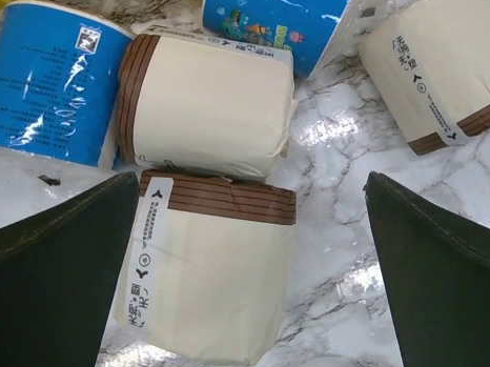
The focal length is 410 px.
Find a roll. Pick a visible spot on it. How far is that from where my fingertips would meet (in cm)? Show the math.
Where the fingertips would meet: pixel (250, 184), depth ≈ 14.9 cm
Roll: pixel (207, 103), depth ≈ 26.7 cm
Ahead = object depth - fingertip depth = 26.7 - 14.9 = 11.8 cm
Right of the fingertips ≈ -3.3 cm
Down from the fingertips ≈ -3.7 cm
Distance = √(ahead² + right² + down²) = √(11.8² + (-3.3)² + (-3.7)²) = 12.8 cm
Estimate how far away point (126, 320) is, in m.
0.26
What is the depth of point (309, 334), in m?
0.35
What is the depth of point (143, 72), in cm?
26.5
